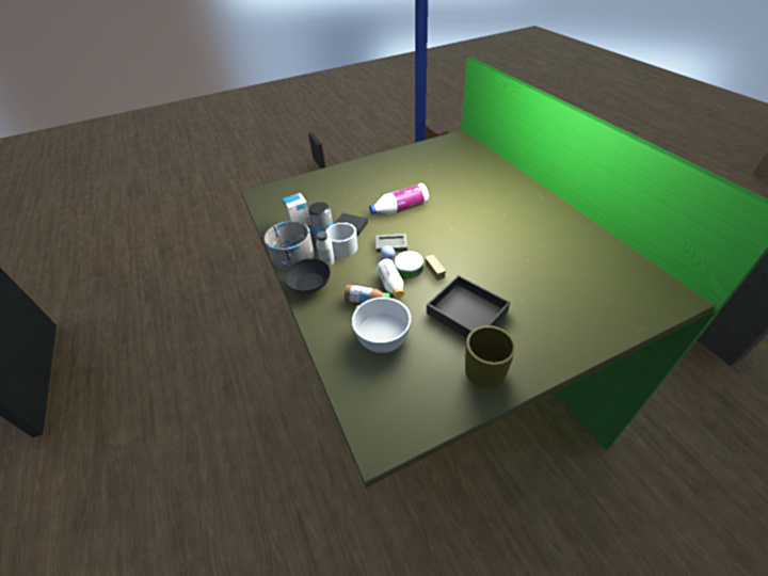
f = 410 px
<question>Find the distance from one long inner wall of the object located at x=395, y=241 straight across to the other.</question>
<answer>0.046 meters</answer>
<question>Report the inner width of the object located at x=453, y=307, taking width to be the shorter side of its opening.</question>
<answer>0.132 meters</answer>
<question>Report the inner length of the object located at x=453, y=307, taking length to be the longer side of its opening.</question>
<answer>0.152 meters</answer>
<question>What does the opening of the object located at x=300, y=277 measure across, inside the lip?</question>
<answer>0.128 meters</answer>
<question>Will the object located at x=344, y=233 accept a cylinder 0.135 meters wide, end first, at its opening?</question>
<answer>no</answer>
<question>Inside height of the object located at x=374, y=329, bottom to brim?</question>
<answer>0.049 meters</answer>
